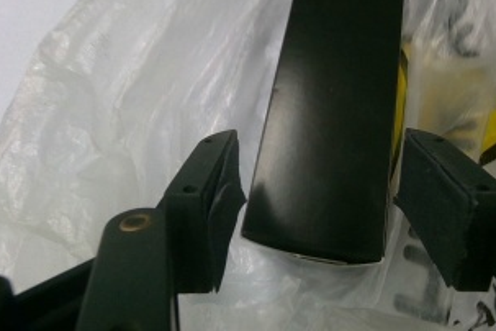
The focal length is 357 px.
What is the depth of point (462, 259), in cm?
7.0
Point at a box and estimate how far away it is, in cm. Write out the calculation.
Pixel: (339, 84)
Opposite edges: (273, 85), (394, 104)
Span in pixels = √((394 - 273)² + (104 - 85)²) = 122 px
Actual span ≈ 4.6 cm
Depth = focal length · actual span / span in pixels = 357 · 4.6 / 122 = 13.5 cm
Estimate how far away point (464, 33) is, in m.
0.183
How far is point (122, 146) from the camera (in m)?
0.188
